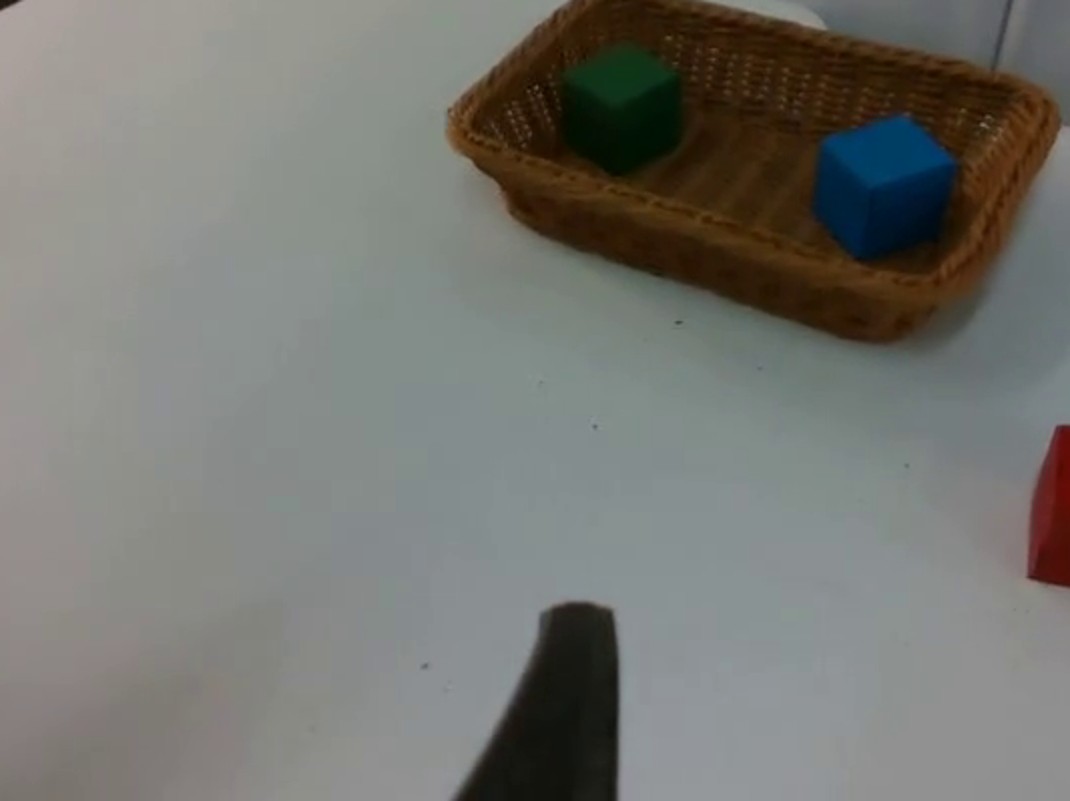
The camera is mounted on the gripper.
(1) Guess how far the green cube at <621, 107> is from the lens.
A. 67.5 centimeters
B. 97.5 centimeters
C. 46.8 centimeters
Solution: A. 67.5 centimeters
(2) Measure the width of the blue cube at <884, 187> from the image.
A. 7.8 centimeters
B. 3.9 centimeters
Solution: A. 7.8 centimeters
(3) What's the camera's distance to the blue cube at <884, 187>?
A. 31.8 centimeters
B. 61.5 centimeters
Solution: B. 61.5 centimeters
